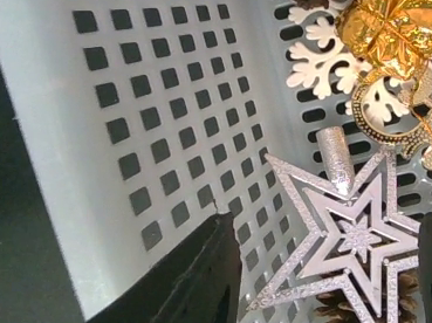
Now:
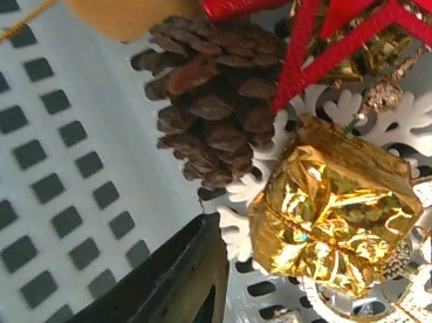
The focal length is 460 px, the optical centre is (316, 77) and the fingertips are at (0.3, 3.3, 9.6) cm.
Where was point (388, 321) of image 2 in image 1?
[410, 139]
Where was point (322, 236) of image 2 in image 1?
[391, 27]
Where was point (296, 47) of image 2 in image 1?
out of view
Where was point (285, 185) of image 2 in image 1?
out of view
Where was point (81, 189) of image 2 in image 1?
out of view
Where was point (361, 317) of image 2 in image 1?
[390, 136]
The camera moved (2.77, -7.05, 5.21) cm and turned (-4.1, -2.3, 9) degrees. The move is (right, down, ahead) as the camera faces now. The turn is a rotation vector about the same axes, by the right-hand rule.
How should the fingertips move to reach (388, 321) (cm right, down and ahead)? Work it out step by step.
In image 1: (410, 139)
Lens distortion: small
With the camera's turn undone = (410, 139) rotated by (4.1, 2.3, -9) degrees = (435, 89)
Disparity in y = 89 − 321 = -232 px
Pixels from centre = 89 − 77 = 12 px
Depth = (focal length × move down − pixels from centre × move ahead) / disparity = (460 × (-7.05) − 12 × 5.21) / (-232) = (-3243 − 62.52) / (-232) = -3305.52 / (-232) = 14.2 cm
Right of the camera = (x − centre x) × depth / focal length = (388 − 316) × 14.2 / 460 = 2.2 cm
Down from the camera = (y − centre y) × depth / focal length = (321 − 77) × 14.2 / 460 = 7.5 cm
Offset = (right, down, depth) − fingertips = (2.2, 7.5, 14.2) − (0.3, 3.3, 9.6) = (1.9, 4.2, 4.6) cm
Between the fingers? no
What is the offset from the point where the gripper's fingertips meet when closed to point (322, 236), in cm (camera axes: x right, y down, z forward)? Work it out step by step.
In image 1: (391, 27)
Lens distortion: small
With the camera's turn undone = (391, 27) rotated by (4.1, 2.3, -9) degrees = (399, -20)
Disparity in y = -20 − 236 = -256 px
Pixels from centre = -20 − 77 = -97 px
Depth = (focal length × move down − pixels from centre × move ahead) / disparity = (460 × (-7.05) − (-97) × 5.21) / (-256) = (-3243 − (-505.37)) / (-256) = -2737.63 / (-256) = 10.7 cm
Right of the camera = (x − centre x) × depth / focal length = (322 − 316) × 10.7 / 460 = 0.1 cm
Down from the camera = (y − centre y) × depth / focal length = (236 − 77) × 10.7 / 460 = 3.7 cm
Offset = (right, down, depth) − fingertips = (0.1, 3.7, 10.7) − (0.3, 3.3, 9.6) = (-0.2, 0.4, 1.1) cm
Between the fingers? maybe
